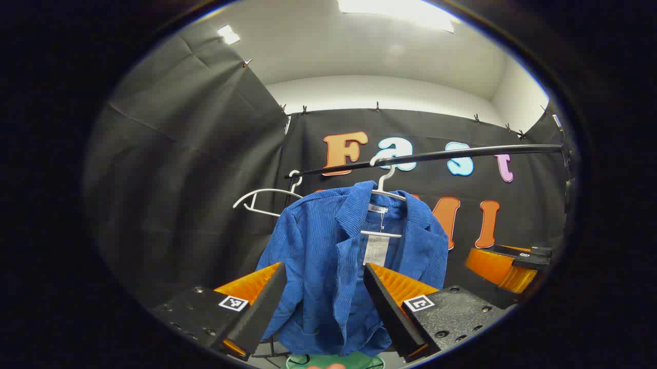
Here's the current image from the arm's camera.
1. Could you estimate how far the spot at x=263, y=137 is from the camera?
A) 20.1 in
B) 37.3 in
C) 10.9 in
B) 37.3 in
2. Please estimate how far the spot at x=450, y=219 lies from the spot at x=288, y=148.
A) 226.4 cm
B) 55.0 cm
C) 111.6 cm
C) 111.6 cm
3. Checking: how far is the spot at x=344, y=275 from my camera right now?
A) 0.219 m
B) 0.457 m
A) 0.219 m
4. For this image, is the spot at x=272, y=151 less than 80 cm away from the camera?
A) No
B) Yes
A) No
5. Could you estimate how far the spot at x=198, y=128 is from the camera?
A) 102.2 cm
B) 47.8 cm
B) 47.8 cm
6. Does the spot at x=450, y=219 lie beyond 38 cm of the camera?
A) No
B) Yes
B) Yes
